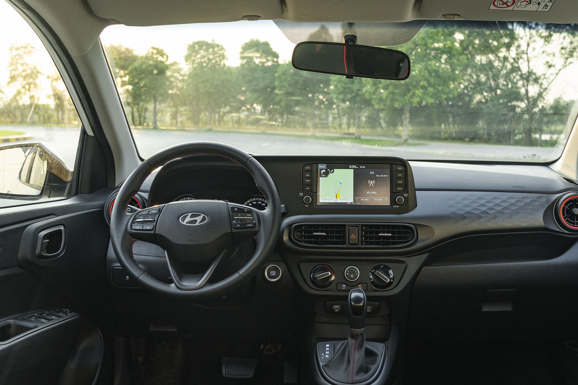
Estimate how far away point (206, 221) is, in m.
1.29
